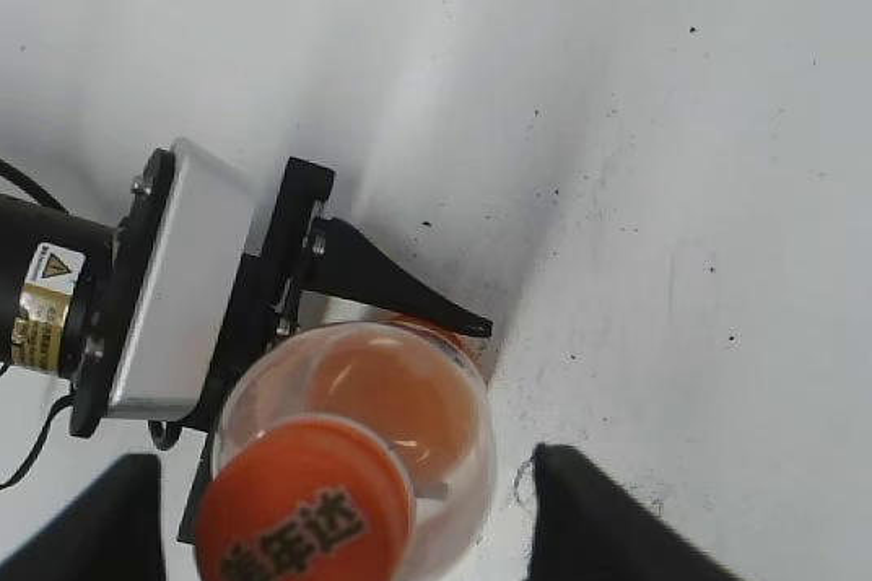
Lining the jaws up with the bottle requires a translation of 0 millimetres right and 7 millimetres up.
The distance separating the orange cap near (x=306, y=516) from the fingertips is 9 millimetres.
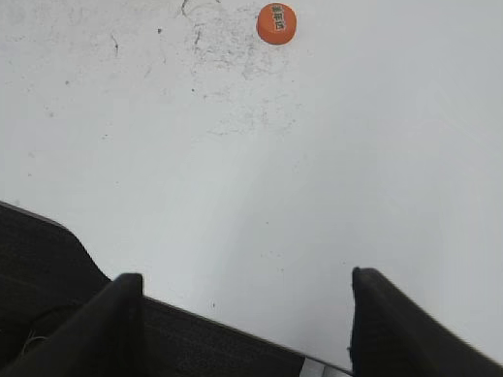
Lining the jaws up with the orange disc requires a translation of 26 millimetres right and 56 millimetres up.
